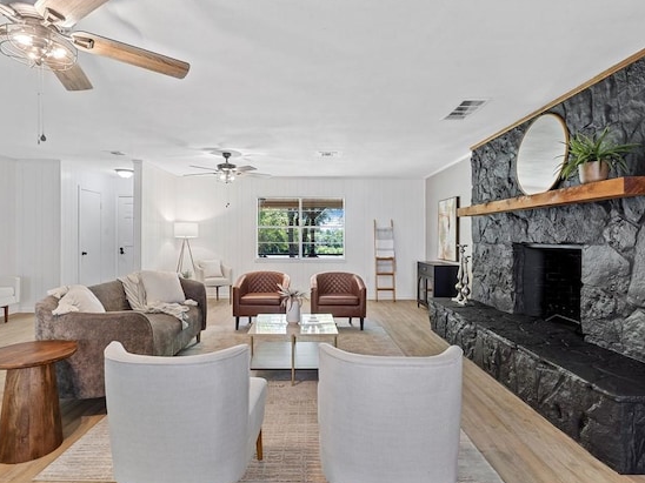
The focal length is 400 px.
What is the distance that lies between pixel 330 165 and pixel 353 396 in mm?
5356

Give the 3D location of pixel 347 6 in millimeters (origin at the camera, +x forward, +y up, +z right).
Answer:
(2098, 1231, 130)

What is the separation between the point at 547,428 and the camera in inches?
110

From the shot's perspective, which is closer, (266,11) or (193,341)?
(266,11)

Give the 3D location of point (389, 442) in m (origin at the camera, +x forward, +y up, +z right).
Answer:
(1.67, -0.84, 0.27)

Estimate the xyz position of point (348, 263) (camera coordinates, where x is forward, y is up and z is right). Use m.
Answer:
(8.32, -0.47, 0.54)

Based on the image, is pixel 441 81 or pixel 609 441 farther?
pixel 441 81

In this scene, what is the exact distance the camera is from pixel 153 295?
4.33 meters

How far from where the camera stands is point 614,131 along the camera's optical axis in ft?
9.90

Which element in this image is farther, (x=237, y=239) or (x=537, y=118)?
(x=237, y=239)

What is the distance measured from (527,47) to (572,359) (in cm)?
211

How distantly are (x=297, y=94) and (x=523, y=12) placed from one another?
1757mm

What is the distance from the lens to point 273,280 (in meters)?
5.97

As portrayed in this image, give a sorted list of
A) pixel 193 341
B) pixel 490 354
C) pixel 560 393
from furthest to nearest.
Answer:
pixel 193 341 > pixel 490 354 > pixel 560 393

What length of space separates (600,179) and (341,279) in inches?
147

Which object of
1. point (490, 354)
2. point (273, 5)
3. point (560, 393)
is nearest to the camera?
point (273, 5)

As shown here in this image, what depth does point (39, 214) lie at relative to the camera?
250 inches

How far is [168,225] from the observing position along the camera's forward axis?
7.54m

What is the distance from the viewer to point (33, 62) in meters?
1.93

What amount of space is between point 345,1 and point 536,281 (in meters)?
3.52

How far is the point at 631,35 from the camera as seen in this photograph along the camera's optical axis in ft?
8.19

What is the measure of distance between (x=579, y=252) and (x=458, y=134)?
1.87m

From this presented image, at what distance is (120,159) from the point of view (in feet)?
20.2
